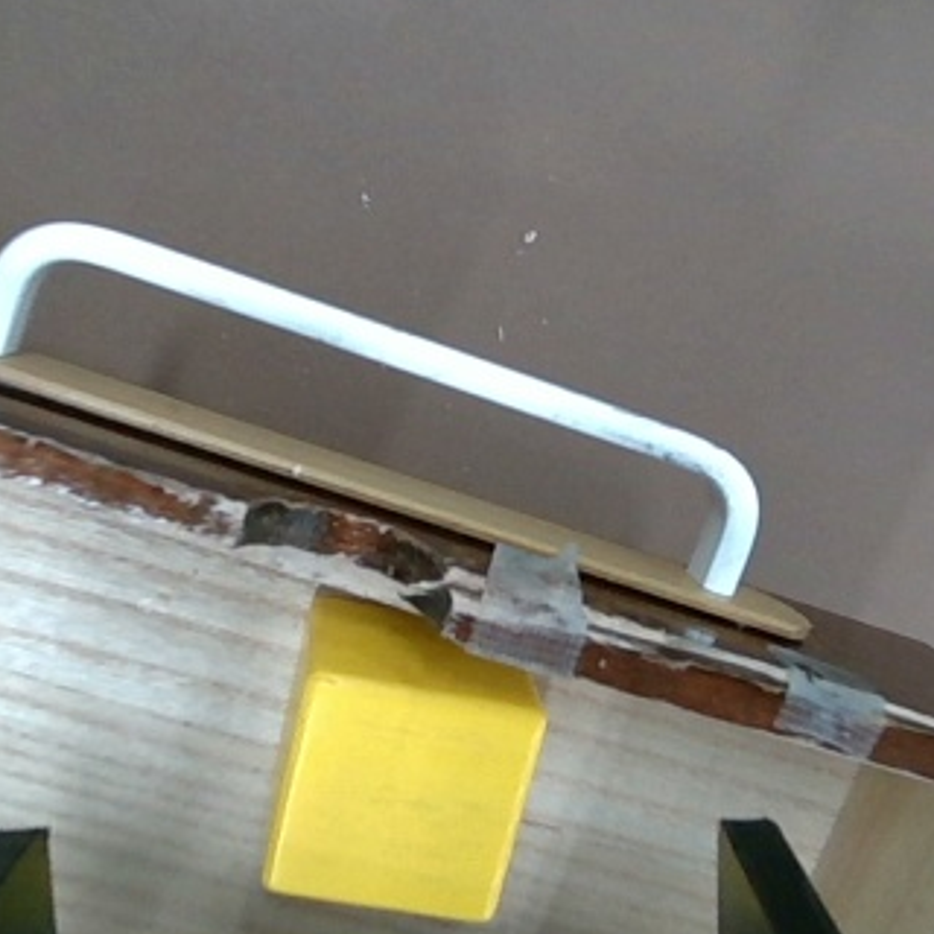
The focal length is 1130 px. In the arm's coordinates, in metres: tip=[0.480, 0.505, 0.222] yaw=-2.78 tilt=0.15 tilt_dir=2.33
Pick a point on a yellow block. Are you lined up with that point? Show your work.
Yellow block: at (413, 736)
Going straight down, the gripper lands at: (386, 638)
Error right in the image: about 0.005 m
Error up in the image: about -0.016 m
Image right, in the arm's axes = (cos(yaw), sin(yaw)) = (cos(-2.78), sin(-2.78)) = (-0.935, -0.354)
Image up, in the arm's axes = (-sin(yaw), cos(yaw)) = (0.354, -0.935)
Move = error right * image right + error up * image up = 0.005 * (-0.935, -0.354) + (-0.016) * (0.354, -0.935) = (-0.010, 0.013) m
Target = tip + move = (0.480, 0.505) + (-0.010, 0.013) = (0.470, 0.518) m
Length of the move = sqrt((-0.010)^2 + 0.013^2) = 0.016 m
Lined up (within 0.02 m)? 0.016 < 0.02, so yes
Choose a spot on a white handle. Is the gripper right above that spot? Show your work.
White handle: at (10, 281)
Going straight down, the gripper lands at: (386, 638)
Error right in the image: about -0.070 m
Error up in the image: about 0.074 m
Image right, in the arm's axes = (cos(yaw), sin(yaw)) = (cos(-2.78), sin(-2.78)) = (-0.935, -0.354)
Image up, in the arm's axes = (-sin(yaw), cos(yaw)) = (0.354, -0.935)
Move = error right * image right + error up * image up = -0.070 * (-0.935, -0.354) + 0.074 * (0.354, -0.935) = (0.092, -0.044) m
Target = tip + move = (0.480, 0.505) + (0.092, -0.044) = (0.572, 0.461) m
Length of the move = sqrt(0.092^2 + (-0.044)^2) = 0.102 m
Lined up (within 0.02 m)? 0.102 >= 0.02, so no
